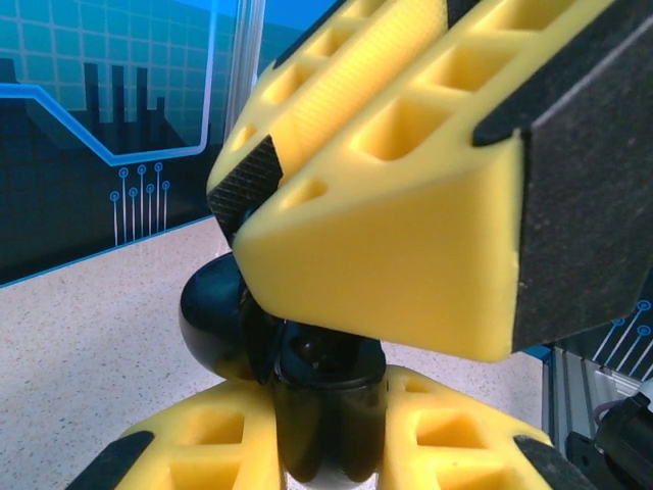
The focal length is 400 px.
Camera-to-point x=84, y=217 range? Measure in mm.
approx. 642 mm
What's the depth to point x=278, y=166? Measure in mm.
approx. 70 mm
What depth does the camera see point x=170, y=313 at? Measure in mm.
approx. 564 mm
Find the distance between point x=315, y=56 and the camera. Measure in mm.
approx. 75 mm
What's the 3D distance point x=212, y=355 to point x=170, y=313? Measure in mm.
approx. 533 mm
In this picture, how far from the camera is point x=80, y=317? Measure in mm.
approx. 519 mm
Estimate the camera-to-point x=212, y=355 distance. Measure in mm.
approx. 76 mm
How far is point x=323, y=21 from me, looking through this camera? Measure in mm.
approx. 83 mm
